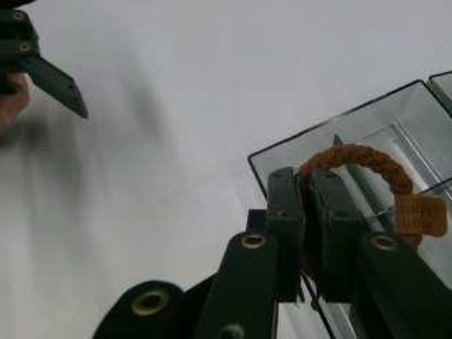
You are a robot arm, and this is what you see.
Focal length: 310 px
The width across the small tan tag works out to 13 mm.
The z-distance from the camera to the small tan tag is 86 mm.
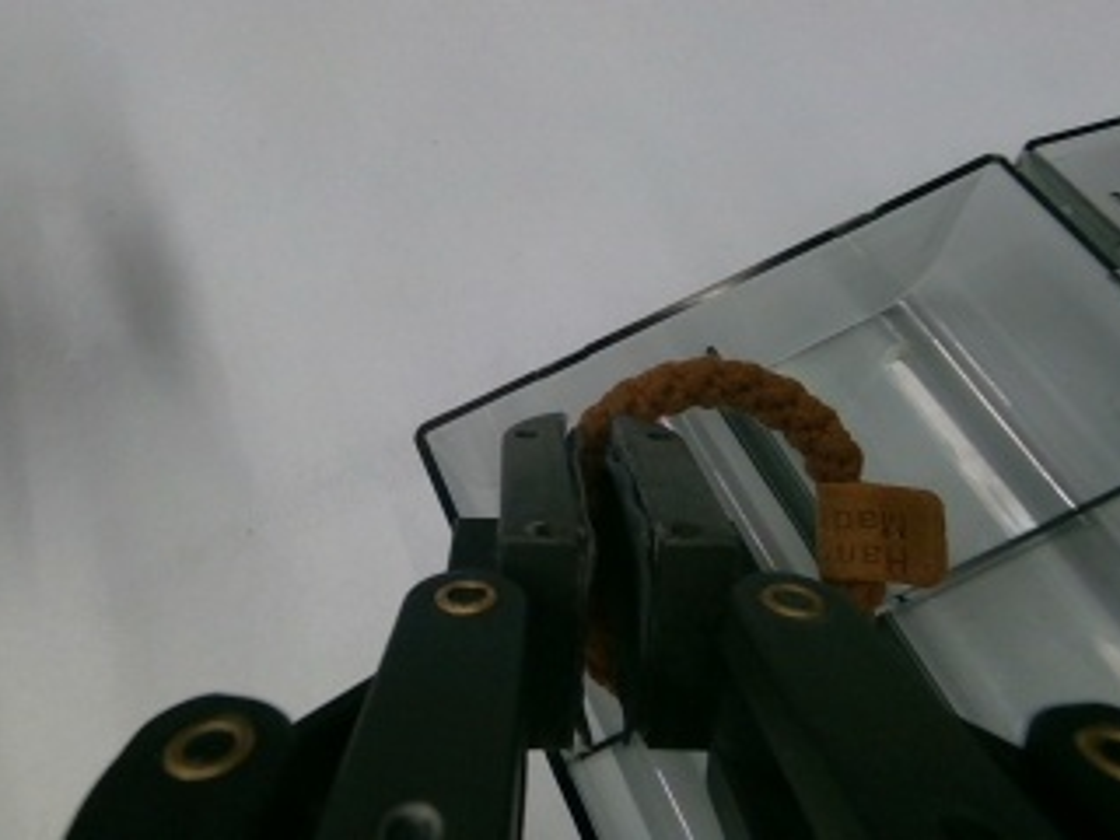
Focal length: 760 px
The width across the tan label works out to 13 mm.
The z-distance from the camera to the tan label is 85 mm.
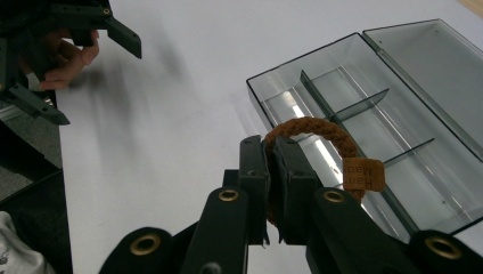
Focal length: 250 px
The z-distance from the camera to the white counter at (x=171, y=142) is 272 mm.
